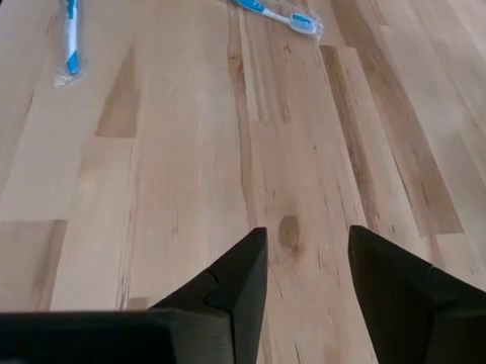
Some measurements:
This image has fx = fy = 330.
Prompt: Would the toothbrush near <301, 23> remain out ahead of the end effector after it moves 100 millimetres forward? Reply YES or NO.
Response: YES.

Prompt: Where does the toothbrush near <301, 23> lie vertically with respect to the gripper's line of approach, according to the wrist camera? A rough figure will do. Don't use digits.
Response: Up: ninety-five millimetres.

